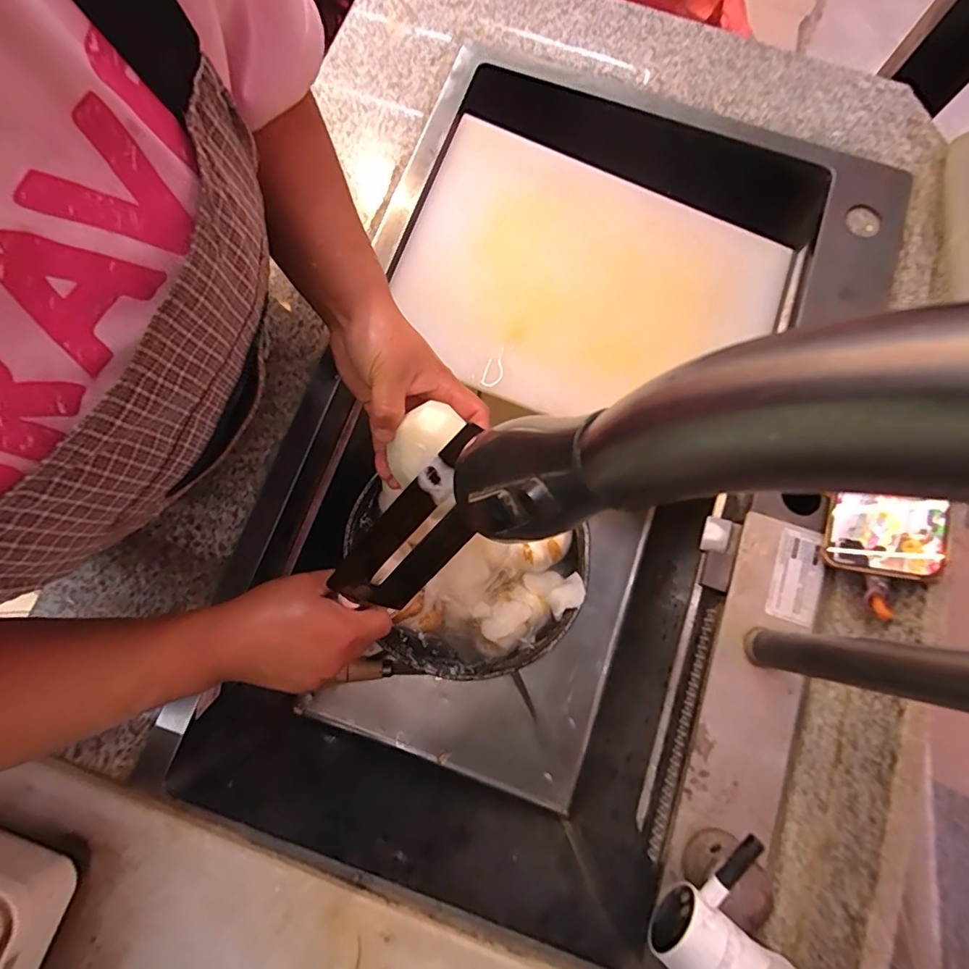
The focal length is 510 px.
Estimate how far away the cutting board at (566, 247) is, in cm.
50.8
